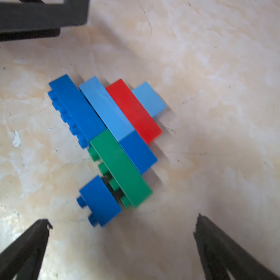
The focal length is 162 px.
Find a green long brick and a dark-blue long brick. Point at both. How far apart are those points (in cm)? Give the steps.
Green long brick: at (120, 166), depth ≈ 13.5 cm
Dark-blue long brick: at (75, 107), depth ≈ 14.7 cm
Difference in the image plane ≈ 6.4 cm
Depth difference = 14.7 − 13.5 = 1.2 cm
Straight-line distance = √(difference in the image plane² + depth difference²) = √(6.4² + 1.2²) = 6.5 cm
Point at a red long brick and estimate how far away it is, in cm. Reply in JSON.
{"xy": [133, 111], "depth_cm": 15.1}
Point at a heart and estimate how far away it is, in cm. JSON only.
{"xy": [113, 137], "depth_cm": 14.3}
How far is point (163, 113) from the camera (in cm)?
18.7
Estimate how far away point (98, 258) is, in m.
0.142
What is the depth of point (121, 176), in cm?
13.3
